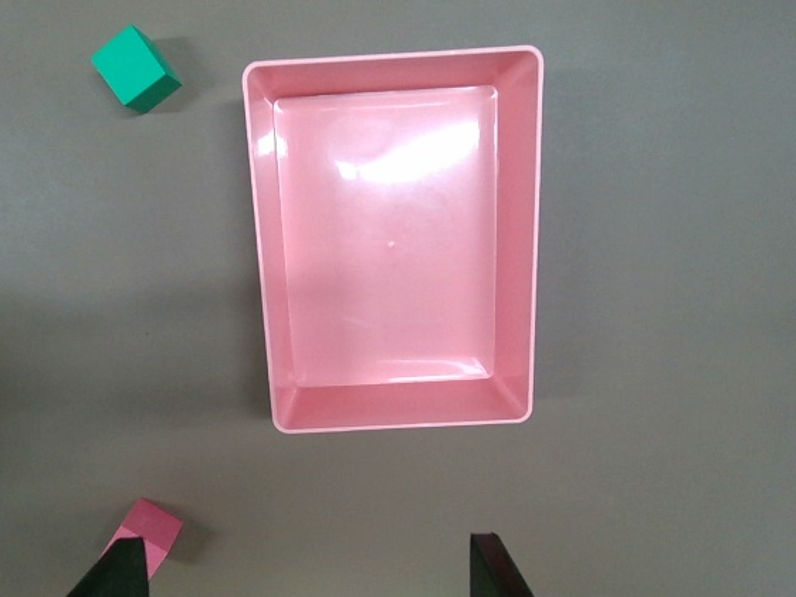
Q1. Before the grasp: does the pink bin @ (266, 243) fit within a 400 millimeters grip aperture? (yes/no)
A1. yes

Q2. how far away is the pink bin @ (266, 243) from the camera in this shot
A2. The depth is 490 millimeters.

